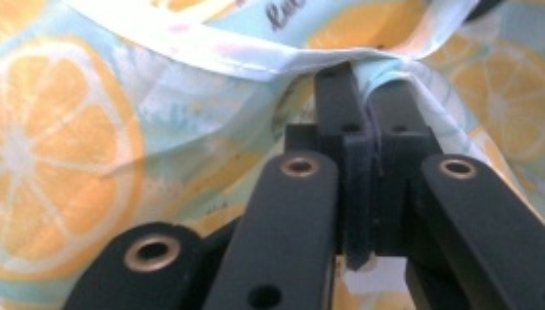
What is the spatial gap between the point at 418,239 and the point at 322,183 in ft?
0.073

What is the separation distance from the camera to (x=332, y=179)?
73mm

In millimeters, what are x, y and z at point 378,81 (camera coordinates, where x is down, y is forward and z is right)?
(-17, 102, 25)

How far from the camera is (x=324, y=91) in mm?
98

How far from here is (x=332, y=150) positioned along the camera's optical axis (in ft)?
0.269

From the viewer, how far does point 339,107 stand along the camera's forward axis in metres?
0.091

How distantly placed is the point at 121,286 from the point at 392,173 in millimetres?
49

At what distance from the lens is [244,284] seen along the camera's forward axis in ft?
0.176

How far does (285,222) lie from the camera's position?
6.4cm

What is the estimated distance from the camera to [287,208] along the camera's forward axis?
2.64 inches

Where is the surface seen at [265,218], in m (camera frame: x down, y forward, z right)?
(0.009, 0.065, -0.001)

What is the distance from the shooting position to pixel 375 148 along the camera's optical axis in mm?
82

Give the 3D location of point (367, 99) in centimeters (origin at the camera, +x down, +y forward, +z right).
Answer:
(-1.2, 9.6, 2.1)

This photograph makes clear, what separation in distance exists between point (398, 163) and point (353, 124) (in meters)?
0.011

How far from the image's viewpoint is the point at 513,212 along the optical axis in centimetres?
6.2
